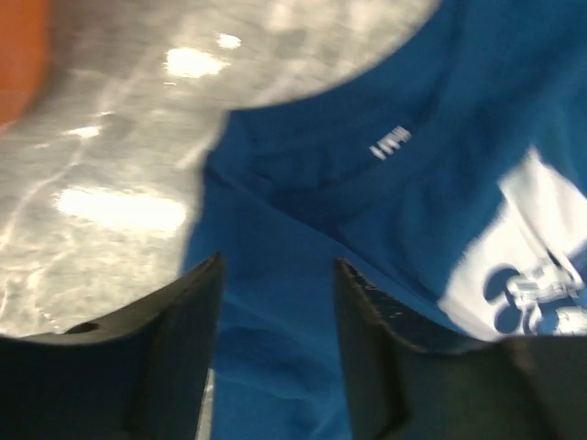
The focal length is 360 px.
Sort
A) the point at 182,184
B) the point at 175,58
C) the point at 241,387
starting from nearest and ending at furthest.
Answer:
the point at 175,58 → the point at 182,184 → the point at 241,387

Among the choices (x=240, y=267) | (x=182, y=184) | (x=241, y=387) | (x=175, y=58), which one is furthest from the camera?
(x=241, y=387)

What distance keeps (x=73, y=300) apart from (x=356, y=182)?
17.3cm

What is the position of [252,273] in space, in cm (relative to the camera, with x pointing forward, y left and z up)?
(21.3, 2.3, -3.0)

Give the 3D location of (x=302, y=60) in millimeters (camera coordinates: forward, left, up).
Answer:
(180, -5, 82)

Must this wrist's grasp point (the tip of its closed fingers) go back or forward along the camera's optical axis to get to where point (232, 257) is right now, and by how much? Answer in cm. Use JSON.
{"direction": "forward", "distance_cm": 5.9}

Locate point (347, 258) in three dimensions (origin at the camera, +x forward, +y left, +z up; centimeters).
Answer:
(21.8, -3.3, -2.2)

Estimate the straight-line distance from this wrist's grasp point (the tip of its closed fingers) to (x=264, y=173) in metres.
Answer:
0.064

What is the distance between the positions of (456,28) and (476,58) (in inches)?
0.75

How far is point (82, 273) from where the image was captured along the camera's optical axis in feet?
0.648

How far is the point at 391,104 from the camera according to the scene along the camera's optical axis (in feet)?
0.628

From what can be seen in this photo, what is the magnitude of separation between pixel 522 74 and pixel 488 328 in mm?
171

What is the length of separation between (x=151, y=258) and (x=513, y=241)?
0.228m

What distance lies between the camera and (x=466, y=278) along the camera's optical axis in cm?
23.9

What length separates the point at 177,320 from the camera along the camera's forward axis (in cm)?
8.6

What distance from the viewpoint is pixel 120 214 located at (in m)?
0.190

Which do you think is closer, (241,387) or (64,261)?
(64,261)

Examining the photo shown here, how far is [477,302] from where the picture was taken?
24.8 cm

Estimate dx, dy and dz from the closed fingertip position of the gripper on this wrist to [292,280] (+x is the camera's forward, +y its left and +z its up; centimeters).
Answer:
(6.8, -0.6, -1.8)

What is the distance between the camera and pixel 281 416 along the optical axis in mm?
255

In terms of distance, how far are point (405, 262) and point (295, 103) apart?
11.8 cm

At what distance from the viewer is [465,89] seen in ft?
0.632

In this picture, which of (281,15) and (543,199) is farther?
(543,199)

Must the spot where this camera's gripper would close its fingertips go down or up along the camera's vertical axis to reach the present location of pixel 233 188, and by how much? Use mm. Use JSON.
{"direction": "up", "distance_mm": 36}

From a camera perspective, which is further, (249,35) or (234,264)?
(234,264)

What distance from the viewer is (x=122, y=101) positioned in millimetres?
173

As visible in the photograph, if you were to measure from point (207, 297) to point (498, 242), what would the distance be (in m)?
0.201
